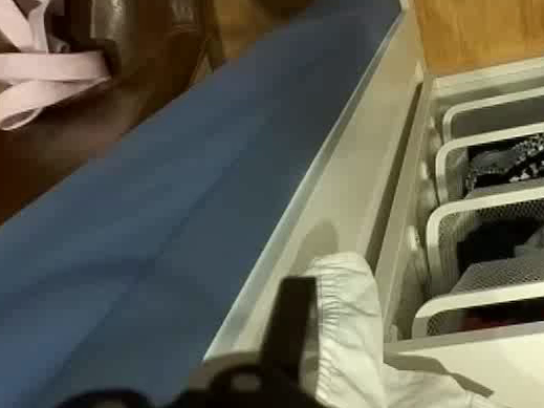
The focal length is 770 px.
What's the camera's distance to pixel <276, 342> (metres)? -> 0.132m
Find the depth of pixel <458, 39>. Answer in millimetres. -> 1260mm
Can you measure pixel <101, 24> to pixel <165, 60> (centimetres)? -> 10.0cm
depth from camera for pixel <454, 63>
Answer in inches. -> 50.3in
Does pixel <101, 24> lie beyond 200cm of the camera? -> no
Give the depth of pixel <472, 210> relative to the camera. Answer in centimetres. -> 73.3cm
